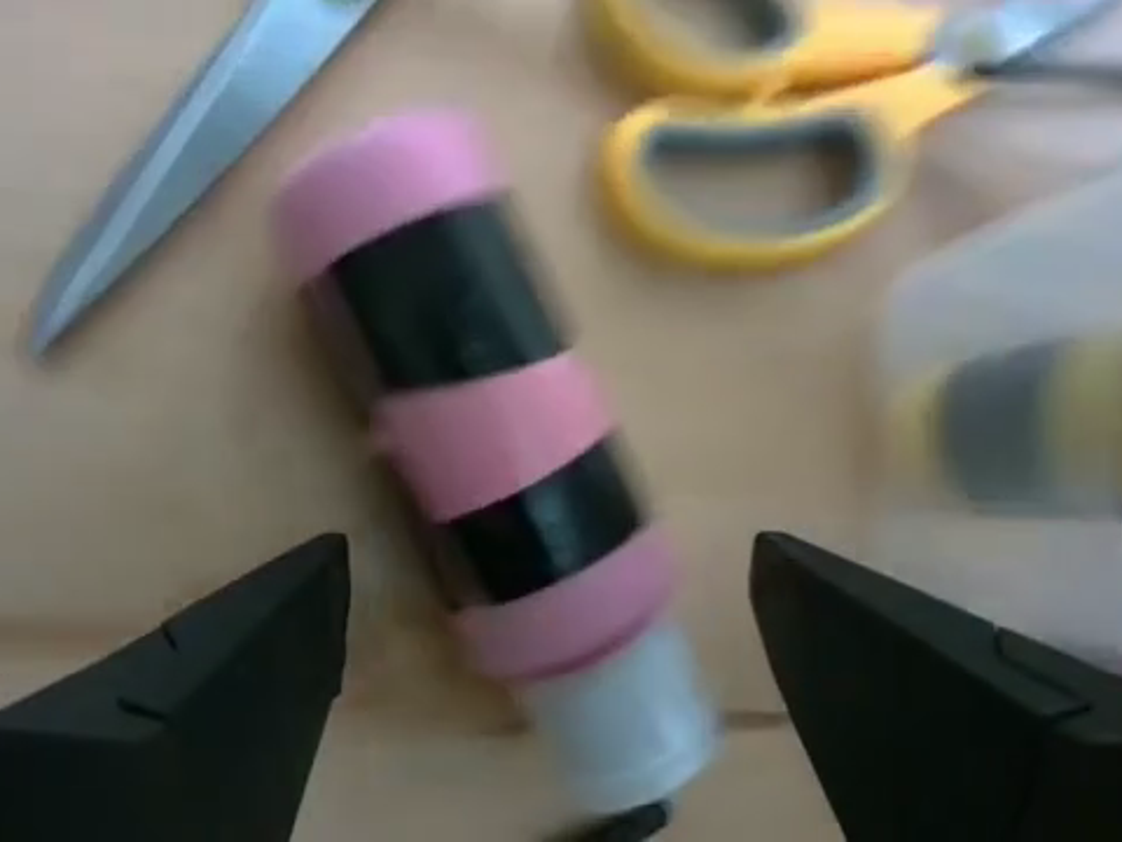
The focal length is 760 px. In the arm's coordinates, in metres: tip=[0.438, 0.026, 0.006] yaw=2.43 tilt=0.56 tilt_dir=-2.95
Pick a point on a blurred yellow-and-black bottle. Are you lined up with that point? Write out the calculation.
Blurred yellow-and-black bottle: at (1090, 422)
Spot straight below the gripper: (558, 561)
Error right in the picture: about 0.090 m
Error up in the picture: about 0.022 m
Picture right, in the arm's axes = (cos(yaw), sin(yaw)) = (cos(2.43), sin(2.43)) = (-0.757, 0.653)
Picture up, in the arm's axes = (-sin(yaw), cos(yaw)) = (-0.653, -0.757)
Move = error right * picture right + error up * picture up = 0.090 * (-0.757, 0.653) + 0.022 * (-0.653, -0.757) = (-0.082, 0.042) m
Goal = tip + move = (0.438, 0.026) + (-0.082, 0.042) = (0.356, 0.068) m
Length of the move = sqrt((-0.082)^2 + 0.042^2) = 0.092 m
Lined up (within 0.02 m)? 0.092 >= 0.02, so no
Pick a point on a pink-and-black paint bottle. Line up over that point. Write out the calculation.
Pink-and-black paint bottle: at (482, 445)
Spot straight below the gripper: (558, 561)
Error right in the picture: about -0.013 m
Error up in the picture: about 0.017 m
Picture right, in the arm's axes = (cos(yaw), sin(yaw)) = (cos(2.43), sin(2.43)) = (-0.757, 0.653)
Picture up, in the arm's axes = (-sin(yaw), cos(yaw)) = (-0.653, -0.757)
Move = error right * picture right + error up * picture up = -0.013 * (-0.757, 0.653) + 0.017 * (-0.653, -0.757) = (-0.001, -0.021) m
Goal = tip + move = (0.438, 0.026) + (-0.001, -0.021) = (0.437, 0.005) m
Length of the move = sqrt((-0.001)^2 + (-0.021)^2) = 0.021 m
Lined up already (within 0.02 m)? 0.021 >= 0.02, so no
